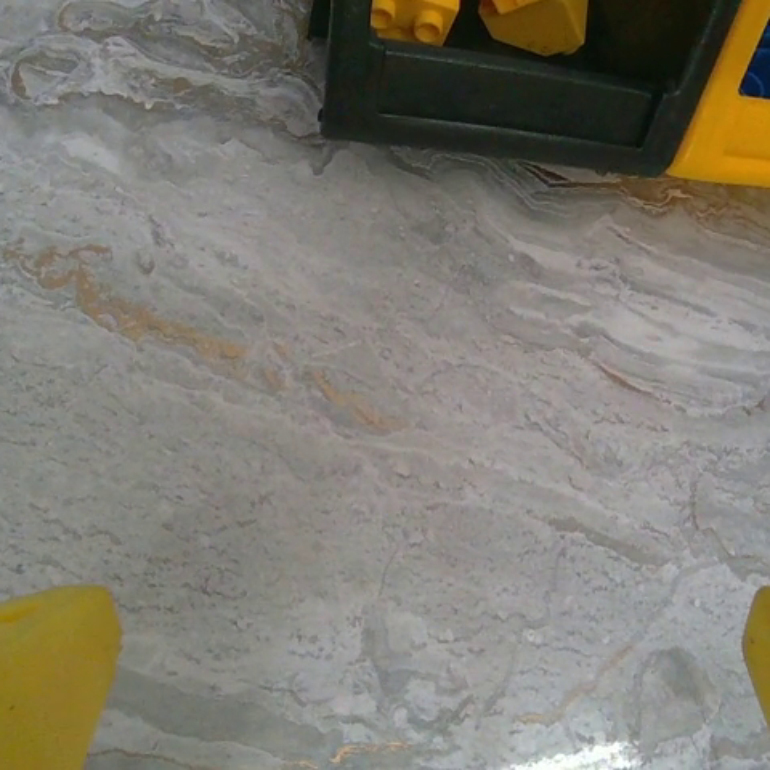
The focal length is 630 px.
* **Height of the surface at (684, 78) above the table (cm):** 5.2
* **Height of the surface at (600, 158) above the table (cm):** 2.9
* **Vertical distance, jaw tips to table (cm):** 9.7
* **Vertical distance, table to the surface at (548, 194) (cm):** 0.0
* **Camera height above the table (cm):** 19.1
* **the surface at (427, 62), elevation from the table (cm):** 4.4
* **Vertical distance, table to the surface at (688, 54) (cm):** 5.6
